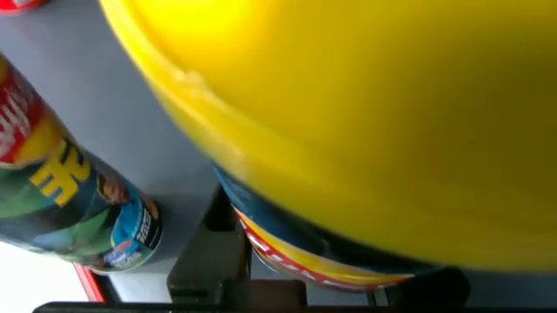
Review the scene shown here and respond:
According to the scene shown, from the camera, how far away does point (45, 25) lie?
1.144ft

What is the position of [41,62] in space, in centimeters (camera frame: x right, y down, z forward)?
(-26.9, -10.5, 31.9)

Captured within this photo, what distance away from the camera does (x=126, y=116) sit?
0.291 metres

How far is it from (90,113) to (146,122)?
0.059 m

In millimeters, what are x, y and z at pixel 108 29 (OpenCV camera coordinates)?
(-213, -158, 352)

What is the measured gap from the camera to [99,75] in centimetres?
31.6

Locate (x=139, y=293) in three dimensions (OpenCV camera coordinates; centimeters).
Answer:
(-10.3, 10.3, 20.9)

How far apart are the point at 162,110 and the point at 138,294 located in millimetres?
175

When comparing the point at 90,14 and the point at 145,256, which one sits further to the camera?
the point at 90,14

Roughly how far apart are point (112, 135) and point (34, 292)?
0.475 ft

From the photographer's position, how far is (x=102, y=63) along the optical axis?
32.4cm

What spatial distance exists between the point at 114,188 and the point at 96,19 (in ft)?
1.012

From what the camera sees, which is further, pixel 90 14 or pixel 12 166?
pixel 90 14

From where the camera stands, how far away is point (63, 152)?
126 millimetres

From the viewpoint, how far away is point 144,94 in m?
0.306

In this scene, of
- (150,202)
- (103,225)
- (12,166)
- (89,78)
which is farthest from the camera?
(89,78)

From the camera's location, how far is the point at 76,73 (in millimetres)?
315

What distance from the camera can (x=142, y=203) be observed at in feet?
0.659

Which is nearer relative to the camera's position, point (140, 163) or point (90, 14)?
point (140, 163)

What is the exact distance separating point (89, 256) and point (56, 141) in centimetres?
8.4

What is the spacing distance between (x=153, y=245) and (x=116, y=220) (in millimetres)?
63

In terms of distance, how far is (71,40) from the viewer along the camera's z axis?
13.35 inches

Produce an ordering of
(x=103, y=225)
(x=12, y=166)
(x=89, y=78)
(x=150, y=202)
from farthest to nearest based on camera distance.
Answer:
(x=89, y=78) > (x=150, y=202) > (x=103, y=225) > (x=12, y=166)
